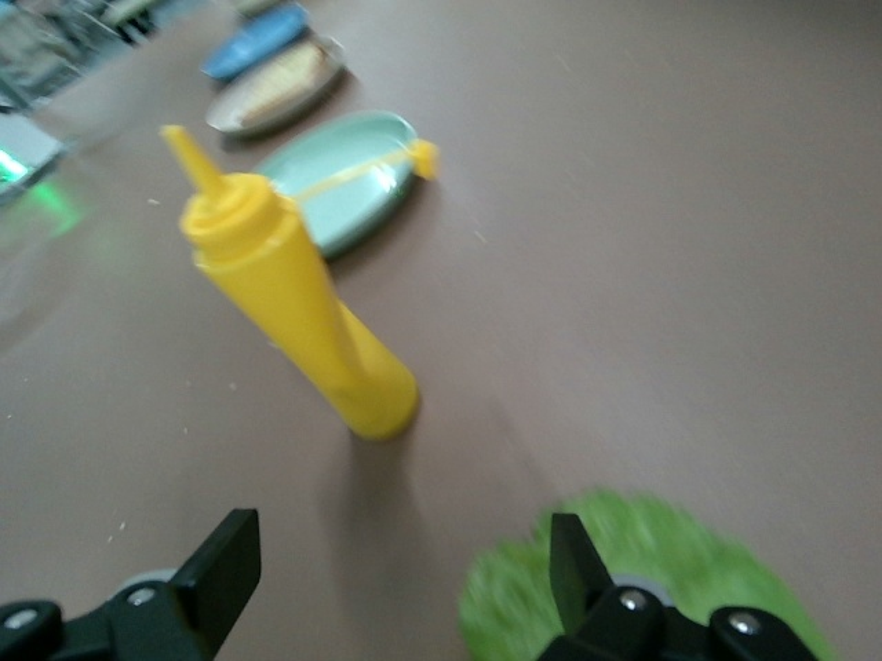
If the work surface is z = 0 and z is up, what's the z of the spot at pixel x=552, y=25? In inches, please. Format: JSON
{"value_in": 0.0}
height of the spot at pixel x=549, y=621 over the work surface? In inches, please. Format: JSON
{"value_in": 0.7}
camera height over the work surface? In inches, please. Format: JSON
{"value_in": 9.0}
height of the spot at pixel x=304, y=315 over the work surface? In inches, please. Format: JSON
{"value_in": 3.8}
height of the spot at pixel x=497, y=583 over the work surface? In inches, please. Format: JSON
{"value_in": 0.9}
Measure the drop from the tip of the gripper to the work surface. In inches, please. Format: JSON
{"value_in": 3.2}
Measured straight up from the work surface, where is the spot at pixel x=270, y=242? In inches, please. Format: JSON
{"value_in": 5.2}
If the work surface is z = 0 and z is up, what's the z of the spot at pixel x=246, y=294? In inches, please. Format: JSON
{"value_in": 4.7}
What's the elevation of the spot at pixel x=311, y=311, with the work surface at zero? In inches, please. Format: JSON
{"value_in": 3.8}
